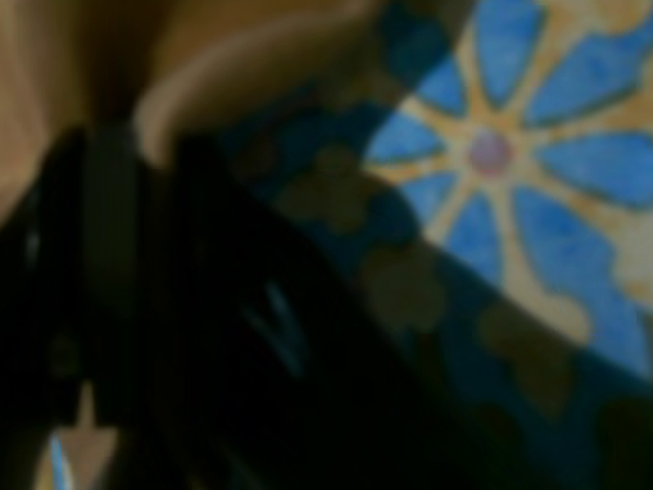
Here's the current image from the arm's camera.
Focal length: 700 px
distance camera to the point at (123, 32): 10.0 centimetres.
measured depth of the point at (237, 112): 9.8 centimetres.
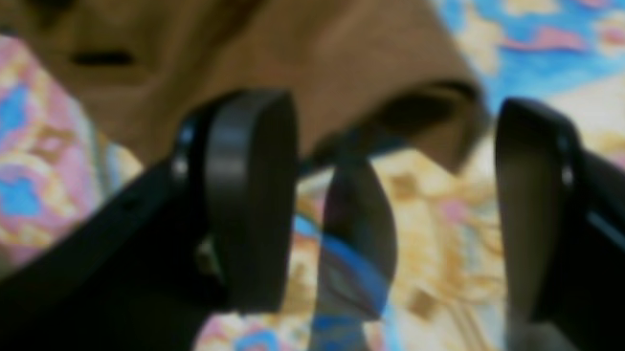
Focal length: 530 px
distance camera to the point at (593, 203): 7.5 centimetres.
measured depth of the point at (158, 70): 17.4 centimetres.
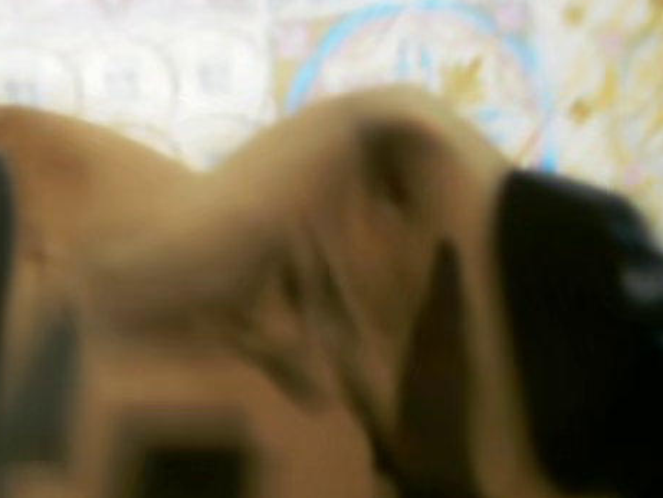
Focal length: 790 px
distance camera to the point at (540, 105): 24.5 centimetres.
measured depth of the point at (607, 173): 25.0 centimetres.
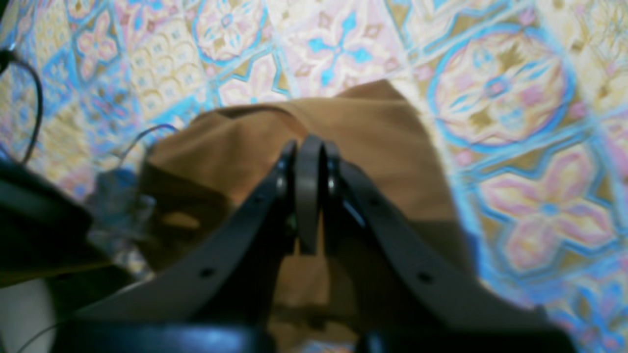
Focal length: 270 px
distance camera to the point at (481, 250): 19.0 centimetres.
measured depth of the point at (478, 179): 19.1 centimetres.
